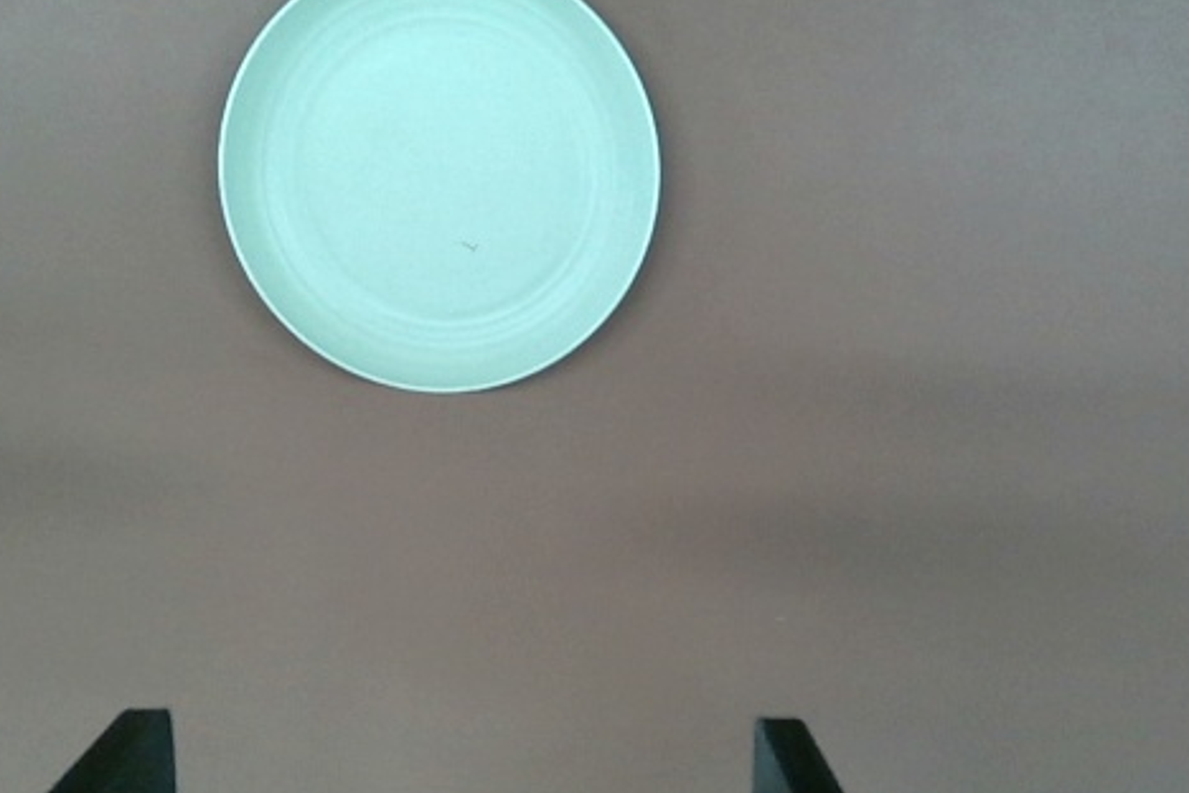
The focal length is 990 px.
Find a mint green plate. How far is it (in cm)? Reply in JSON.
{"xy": [443, 156], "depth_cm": 52.4}
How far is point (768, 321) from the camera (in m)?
0.549
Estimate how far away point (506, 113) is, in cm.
51.8
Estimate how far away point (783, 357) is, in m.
0.554
